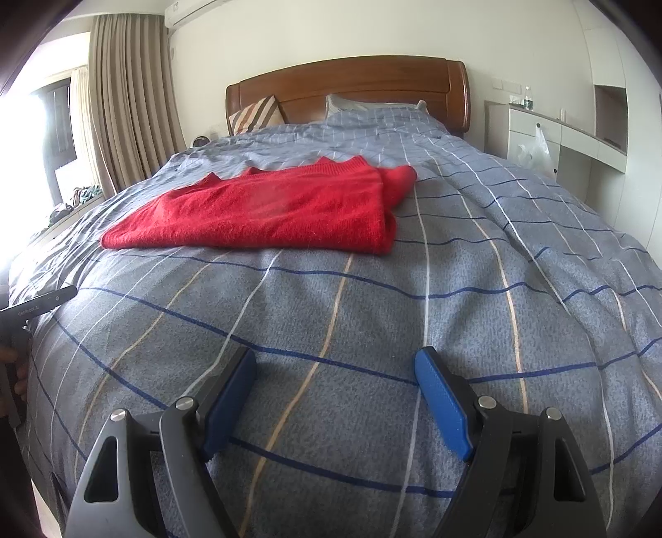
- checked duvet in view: YES
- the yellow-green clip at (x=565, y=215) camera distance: yellow-green clip not found
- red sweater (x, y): (x=269, y=211)
